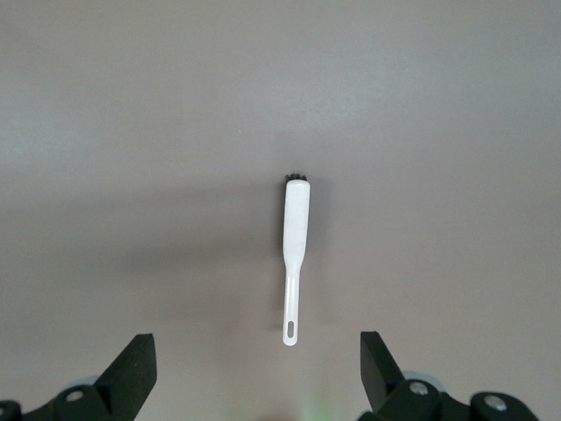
the depth at the brush at pixel x=295, y=255? Answer: Roughly 59.0 cm from the viewpoint.
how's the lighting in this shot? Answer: it's soft and a bit dim, with faint shadows on the surface.
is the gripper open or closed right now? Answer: it's open, with a wide gap between the two fingers.
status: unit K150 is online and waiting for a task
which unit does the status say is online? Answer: the status says unit K150 is online.
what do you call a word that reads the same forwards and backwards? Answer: a palindrome
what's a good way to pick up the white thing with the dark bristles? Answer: grip it across the white handle
